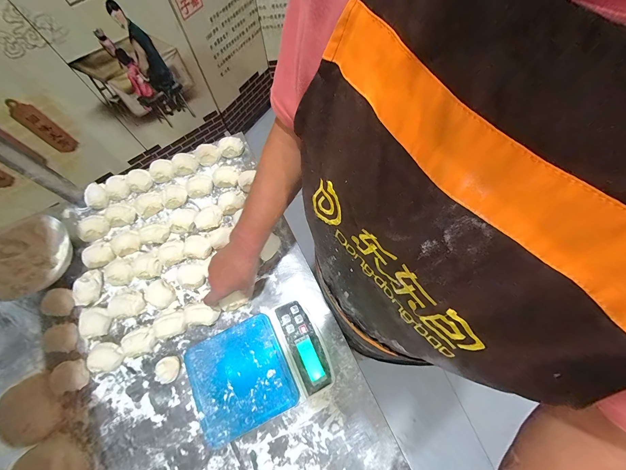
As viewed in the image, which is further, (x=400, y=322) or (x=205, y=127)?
(x=205, y=127)

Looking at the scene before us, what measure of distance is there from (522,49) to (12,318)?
2.526ft

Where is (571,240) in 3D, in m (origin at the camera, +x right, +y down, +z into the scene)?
(0.124, 0.003, 0.129)

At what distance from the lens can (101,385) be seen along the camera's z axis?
17.84 inches

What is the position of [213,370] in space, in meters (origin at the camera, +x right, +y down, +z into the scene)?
(-0.157, 0.213, 0.425)

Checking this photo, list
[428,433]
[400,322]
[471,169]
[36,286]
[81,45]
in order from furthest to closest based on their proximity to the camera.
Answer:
[428,433] > [81,45] > [36,286] > [400,322] > [471,169]

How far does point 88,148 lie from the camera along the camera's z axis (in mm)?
1001

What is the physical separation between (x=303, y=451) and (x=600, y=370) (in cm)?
41.3

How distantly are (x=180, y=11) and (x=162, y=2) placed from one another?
0.069 m

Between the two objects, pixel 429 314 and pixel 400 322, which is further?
pixel 400 322

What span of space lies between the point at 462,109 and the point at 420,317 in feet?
0.517

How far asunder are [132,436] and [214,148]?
55.8cm

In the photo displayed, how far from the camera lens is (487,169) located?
0.132 meters

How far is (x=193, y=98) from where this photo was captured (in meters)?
1.199

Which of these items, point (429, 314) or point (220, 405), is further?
point (220, 405)

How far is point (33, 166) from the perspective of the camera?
46.6cm

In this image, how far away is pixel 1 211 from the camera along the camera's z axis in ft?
3.007

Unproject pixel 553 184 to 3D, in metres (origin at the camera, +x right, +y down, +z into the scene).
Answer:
(0.107, -0.022, 0.120)

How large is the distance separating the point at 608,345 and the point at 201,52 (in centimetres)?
135.6

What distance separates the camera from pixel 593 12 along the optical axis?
95 millimetres

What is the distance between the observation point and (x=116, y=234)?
0.565 metres

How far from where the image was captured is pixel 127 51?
88.1 centimetres

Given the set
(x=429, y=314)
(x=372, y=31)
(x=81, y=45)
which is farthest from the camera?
(x=81, y=45)
